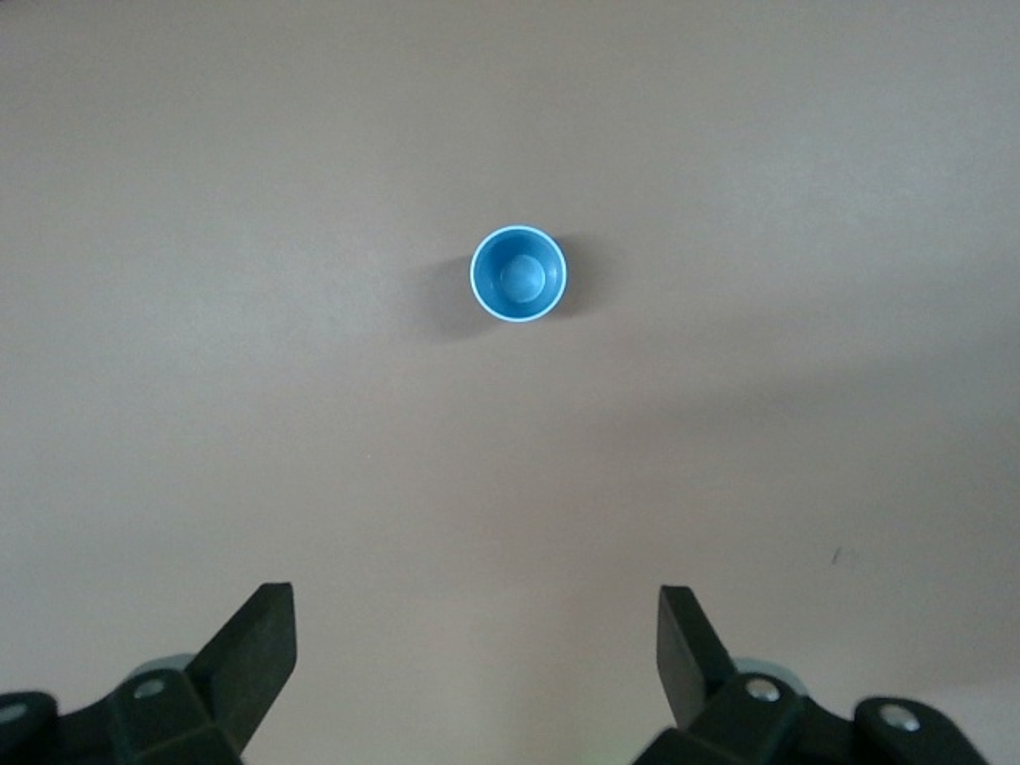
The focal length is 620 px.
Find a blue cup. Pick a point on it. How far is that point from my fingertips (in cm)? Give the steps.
Where the fingertips would meet: pixel (476, 622), depth ≈ 16.4 cm
Blue cup: pixel (518, 266), depth ≈ 60.5 cm
Forward = object depth - fingertip depth = 60.5 - 16.4 = 44.1 cm
Right of the fingertips ≈ 1.4 cm
Down from the fingertips ≈ -18.2 cm
Total distance = √(forward² + right² + down²) = √(44.1² + 1.4² + (-18.2)²) = 47.7 cm
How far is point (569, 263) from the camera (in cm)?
61.0
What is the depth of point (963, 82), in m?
0.587
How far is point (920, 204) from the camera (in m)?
0.601
